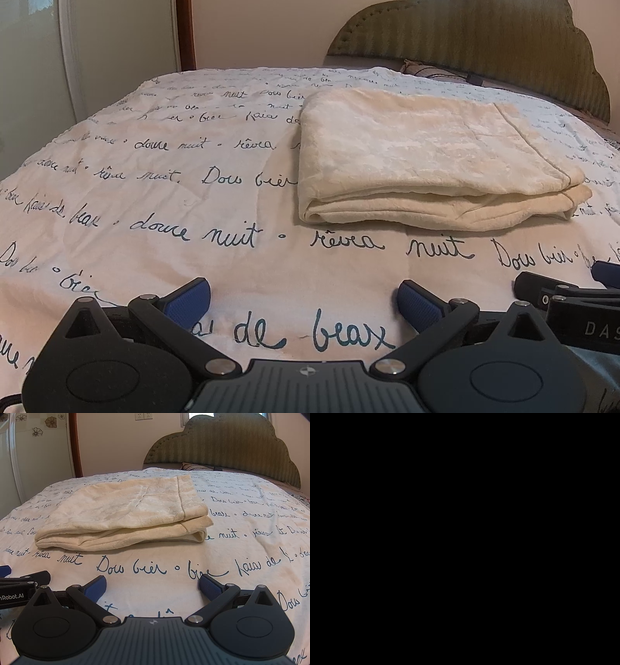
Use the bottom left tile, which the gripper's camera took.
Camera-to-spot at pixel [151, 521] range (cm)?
The camera is 17.9 cm from the spot at pixel [151, 521].
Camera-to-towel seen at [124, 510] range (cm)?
The camera is 20.8 cm from the towel seen at [124, 510].
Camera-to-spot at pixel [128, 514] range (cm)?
The camera is 18.9 cm from the spot at pixel [128, 514].
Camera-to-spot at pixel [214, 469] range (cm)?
The camera is 102.0 cm from the spot at pixel [214, 469].
